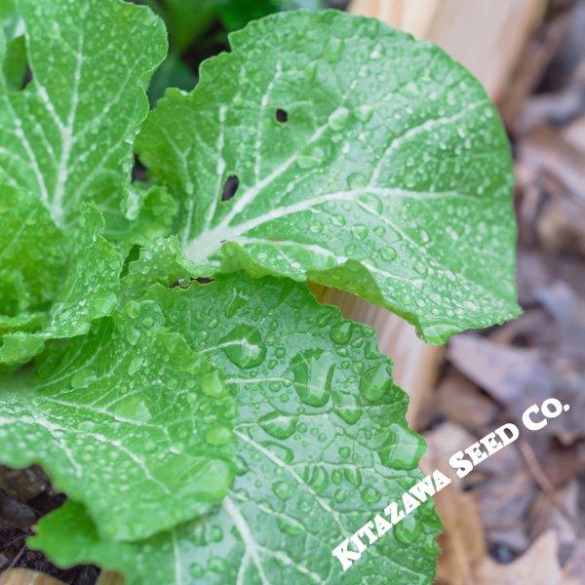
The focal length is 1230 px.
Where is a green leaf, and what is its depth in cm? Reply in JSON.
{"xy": [344, 169], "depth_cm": 47.3}
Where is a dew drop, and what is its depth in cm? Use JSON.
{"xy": [313, 376], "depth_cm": 42.0}
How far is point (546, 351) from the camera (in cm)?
67.9
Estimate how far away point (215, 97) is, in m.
0.47
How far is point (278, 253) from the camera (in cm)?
45.1
